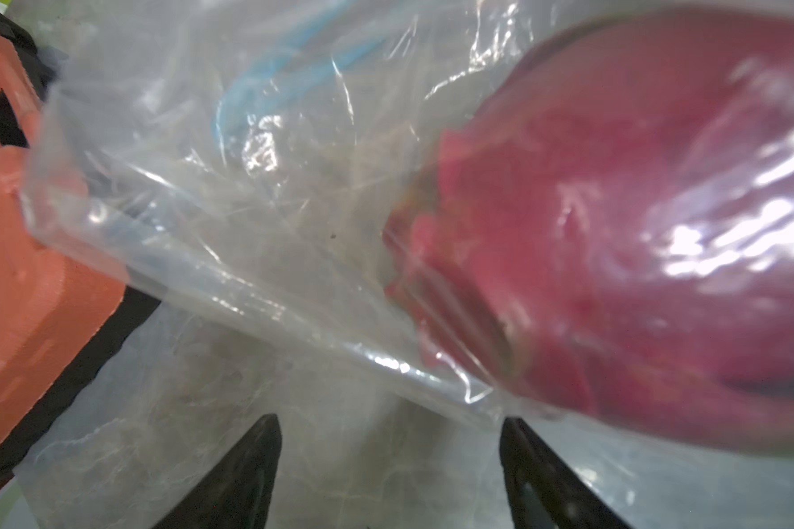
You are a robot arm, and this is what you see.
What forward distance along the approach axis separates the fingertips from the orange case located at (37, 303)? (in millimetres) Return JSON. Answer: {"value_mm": 47}
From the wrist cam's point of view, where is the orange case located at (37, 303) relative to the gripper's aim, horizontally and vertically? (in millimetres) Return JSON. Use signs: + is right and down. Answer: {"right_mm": -152, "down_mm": -15}
